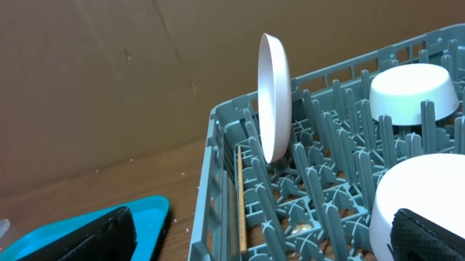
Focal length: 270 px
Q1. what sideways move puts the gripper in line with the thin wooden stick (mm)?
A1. left 32

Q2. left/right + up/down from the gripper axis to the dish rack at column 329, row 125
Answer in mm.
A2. right 89, down 82

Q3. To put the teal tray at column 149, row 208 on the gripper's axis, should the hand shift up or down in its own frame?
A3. down

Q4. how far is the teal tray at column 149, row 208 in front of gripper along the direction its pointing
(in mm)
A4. 272

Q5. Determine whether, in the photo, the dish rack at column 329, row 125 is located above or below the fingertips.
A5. above

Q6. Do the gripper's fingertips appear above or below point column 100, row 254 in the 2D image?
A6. above

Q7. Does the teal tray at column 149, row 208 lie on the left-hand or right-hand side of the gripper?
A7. left

